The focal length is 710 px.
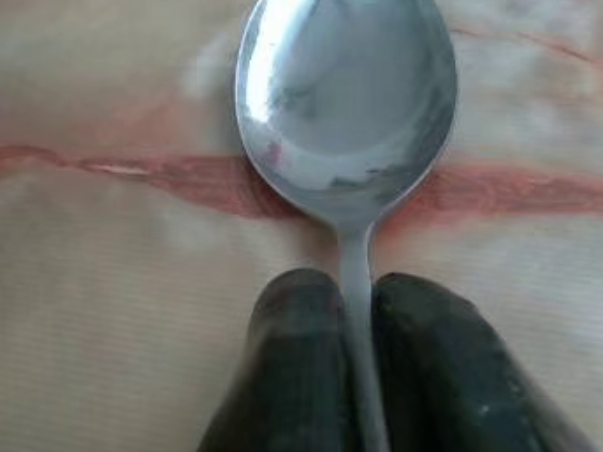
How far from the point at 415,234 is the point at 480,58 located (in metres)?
0.046

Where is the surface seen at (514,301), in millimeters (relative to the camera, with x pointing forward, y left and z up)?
(109, -32, -12)

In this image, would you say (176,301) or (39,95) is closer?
(176,301)

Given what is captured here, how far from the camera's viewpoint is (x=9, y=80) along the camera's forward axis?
0.495 ft

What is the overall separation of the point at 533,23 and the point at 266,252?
3.08 inches

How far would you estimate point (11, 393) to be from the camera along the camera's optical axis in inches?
4.07

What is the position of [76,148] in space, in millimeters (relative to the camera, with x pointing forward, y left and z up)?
(136, 43, 15)

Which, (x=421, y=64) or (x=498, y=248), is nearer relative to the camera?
(x=498, y=248)

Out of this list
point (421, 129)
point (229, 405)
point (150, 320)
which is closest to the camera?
point (229, 405)

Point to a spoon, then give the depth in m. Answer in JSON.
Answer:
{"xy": [345, 72], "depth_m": 0.136}

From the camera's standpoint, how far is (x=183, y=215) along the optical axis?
0.123 m

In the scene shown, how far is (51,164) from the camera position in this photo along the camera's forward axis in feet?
0.438

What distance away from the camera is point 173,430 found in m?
0.098

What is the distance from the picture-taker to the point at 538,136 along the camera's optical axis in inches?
5.11

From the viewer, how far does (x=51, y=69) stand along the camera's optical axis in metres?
0.152

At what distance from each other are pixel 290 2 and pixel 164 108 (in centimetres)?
3.2

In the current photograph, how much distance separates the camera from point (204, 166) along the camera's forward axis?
12.9cm
